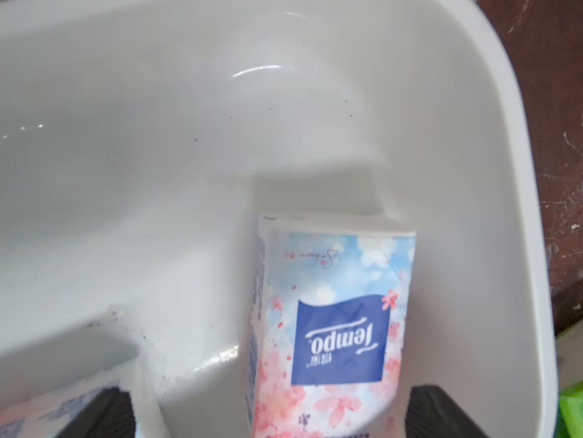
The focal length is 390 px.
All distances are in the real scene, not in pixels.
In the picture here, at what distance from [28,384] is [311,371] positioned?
102mm

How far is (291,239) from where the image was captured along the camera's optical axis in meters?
0.124

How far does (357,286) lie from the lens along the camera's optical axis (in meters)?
0.132

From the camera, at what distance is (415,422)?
0.098 meters

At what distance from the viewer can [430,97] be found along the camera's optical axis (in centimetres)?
10.8

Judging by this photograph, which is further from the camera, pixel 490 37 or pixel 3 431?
pixel 3 431

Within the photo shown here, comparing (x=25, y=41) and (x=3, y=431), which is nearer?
(x=25, y=41)

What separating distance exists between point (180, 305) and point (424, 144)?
0.101 m

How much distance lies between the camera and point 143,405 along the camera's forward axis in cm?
13.7

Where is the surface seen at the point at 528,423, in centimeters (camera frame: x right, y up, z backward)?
(6.7, -5.3, -12.0)

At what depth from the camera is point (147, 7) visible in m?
0.072

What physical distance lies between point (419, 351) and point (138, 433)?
10.5 centimetres

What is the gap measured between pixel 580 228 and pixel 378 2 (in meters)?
0.163

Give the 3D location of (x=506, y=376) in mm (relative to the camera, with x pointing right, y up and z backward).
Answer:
(63, -43, -124)

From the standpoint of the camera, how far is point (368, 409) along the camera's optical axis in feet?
0.470

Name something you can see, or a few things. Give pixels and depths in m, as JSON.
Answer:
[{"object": "white storage box", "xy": [498, 141], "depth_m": 0.098}]

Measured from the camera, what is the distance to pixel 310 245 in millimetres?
126
